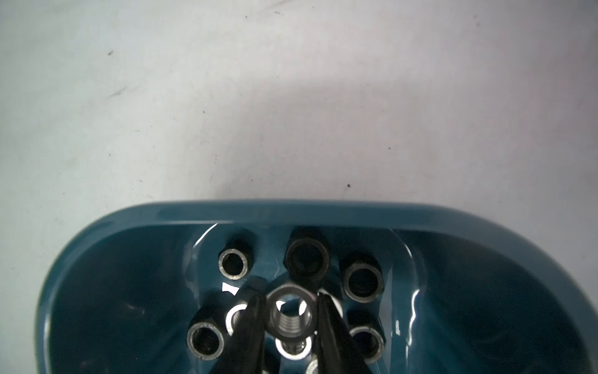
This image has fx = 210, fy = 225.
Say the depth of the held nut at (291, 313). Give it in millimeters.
99 mm
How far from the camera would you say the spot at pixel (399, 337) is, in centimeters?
11.5 cm
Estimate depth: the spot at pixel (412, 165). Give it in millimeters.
109 mm
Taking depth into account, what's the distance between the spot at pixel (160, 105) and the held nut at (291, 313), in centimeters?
12.8 cm
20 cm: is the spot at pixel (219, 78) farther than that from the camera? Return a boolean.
False
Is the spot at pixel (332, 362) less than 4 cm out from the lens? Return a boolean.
False
